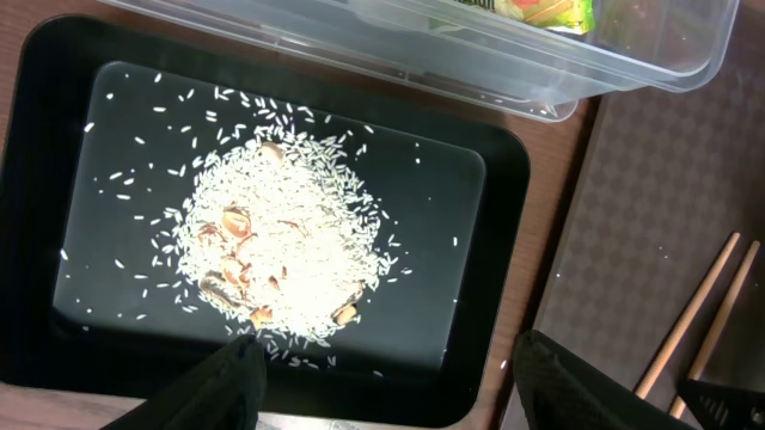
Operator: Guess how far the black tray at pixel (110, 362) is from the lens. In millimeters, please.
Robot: I'd say 227 mm.
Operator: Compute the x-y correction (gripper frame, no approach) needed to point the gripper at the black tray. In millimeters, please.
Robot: Just 162 mm left and 106 mm down.
